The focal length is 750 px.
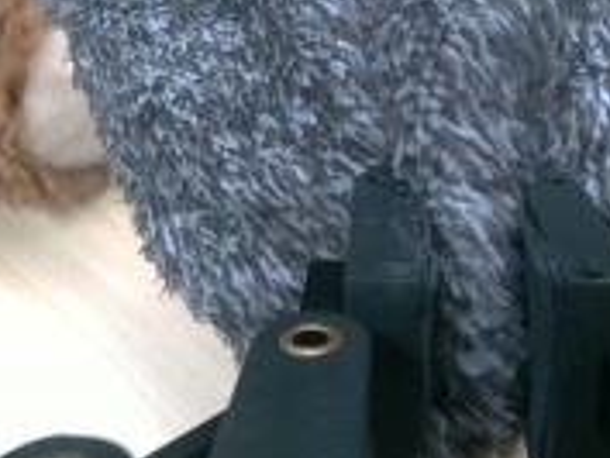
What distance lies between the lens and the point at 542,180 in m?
0.094

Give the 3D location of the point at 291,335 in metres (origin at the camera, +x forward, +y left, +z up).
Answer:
(0.074, 0.001, -0.010)

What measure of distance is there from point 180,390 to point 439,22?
147mm

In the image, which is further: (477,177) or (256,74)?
(256,74)

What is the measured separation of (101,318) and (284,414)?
17.7cm

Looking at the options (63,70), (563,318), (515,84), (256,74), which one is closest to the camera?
(563,318)

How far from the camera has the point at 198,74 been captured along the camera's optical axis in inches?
4.77

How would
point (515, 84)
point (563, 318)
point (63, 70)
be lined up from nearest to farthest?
point (563, 318) → point (515, 84) → point (63, 70)

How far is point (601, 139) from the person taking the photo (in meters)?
0.098

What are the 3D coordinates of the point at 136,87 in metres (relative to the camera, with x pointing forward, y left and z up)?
(0.123, 0.027, 0.023)

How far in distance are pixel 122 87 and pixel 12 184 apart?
122 millimetres

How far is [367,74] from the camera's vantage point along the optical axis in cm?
10.5

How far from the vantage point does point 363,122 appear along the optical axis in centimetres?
10.3

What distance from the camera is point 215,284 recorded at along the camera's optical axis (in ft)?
0.373

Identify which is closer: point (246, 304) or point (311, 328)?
point (311, 328)

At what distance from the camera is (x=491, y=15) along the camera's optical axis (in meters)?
0.096

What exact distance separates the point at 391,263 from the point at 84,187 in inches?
7.15

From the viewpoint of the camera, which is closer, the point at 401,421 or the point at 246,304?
the point at 401,421

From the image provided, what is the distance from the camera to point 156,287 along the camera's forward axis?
9.08 inches

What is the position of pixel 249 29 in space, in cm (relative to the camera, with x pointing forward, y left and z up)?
(12.1, 0.9, 3.2)

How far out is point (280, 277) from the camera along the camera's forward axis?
0.109 meters

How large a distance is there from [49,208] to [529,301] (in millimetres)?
197

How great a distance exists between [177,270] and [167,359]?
108mm
